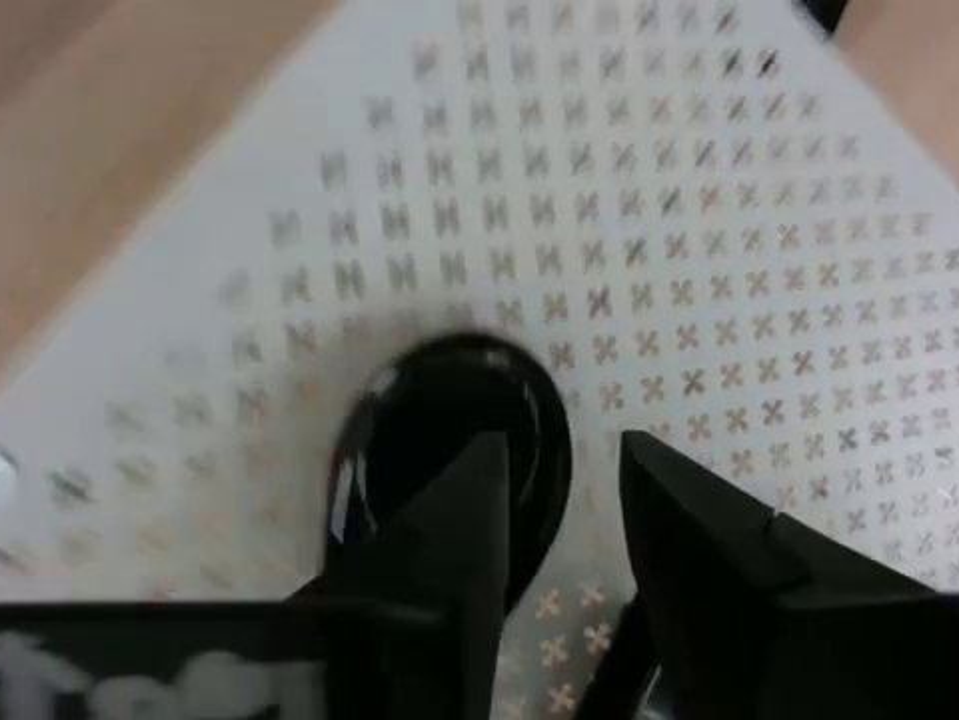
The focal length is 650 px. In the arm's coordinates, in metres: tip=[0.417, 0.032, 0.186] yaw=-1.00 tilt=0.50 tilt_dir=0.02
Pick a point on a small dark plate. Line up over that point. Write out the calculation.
Small dark plate: at (468, 387)
Spot straight below the gripper: (525, 451)
Gap right in the image ~ -0.012 m
Gap up in the image ~ 0.014 m
Image right, in the arm's axes = (cos(yaw), sin(yaw)) = (cos(-1.00), sin(-1.00)) = (0.540, -0.841)
Image up, in the arm's axes = (-sin(yaw), cos(yaw)) = (0.841, 0.540)
Move = gap right * image right + gap up * image up = -0.012 * (0.540, -0.841) + 0.014 * (0.841, 0.540) = (0.005, 0.018) m
Target = tip + move = (0.417, 0.032) + (0.005, 0.018) = (0.422, 0.050) m
Distance to move = sqrt(0.005**2 + 0.018**2) = 0.019 m
Already lined up (within 0.02 m)? 0.019 < 0.02, so yes
